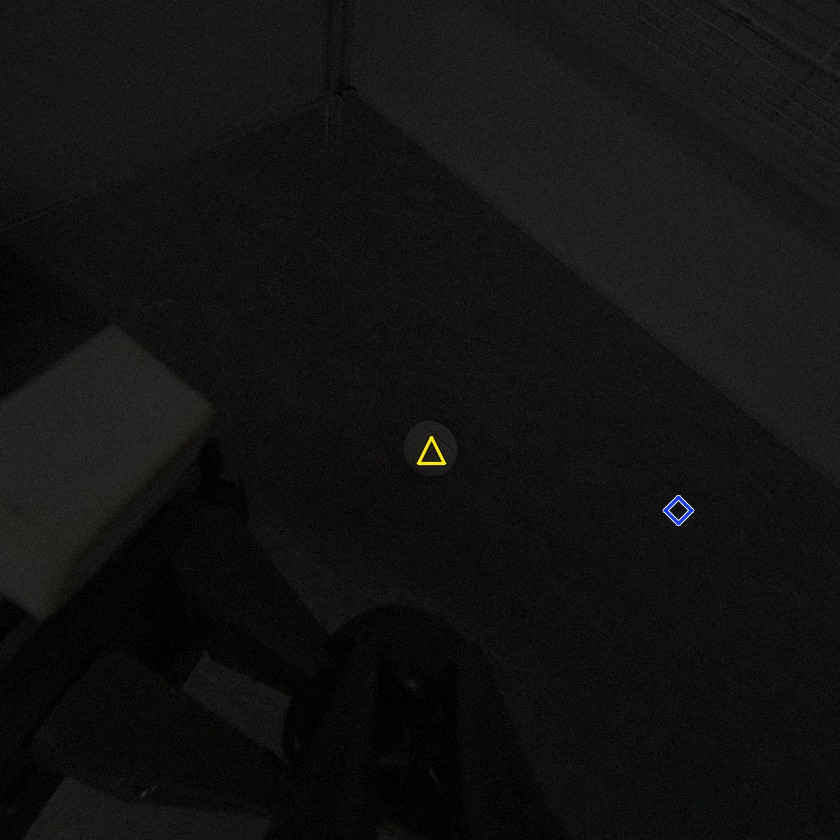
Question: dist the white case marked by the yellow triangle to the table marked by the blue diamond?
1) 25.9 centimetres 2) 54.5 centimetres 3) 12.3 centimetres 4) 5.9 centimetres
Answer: 1

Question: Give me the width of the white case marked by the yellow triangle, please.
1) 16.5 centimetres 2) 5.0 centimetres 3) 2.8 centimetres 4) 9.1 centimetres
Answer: 2

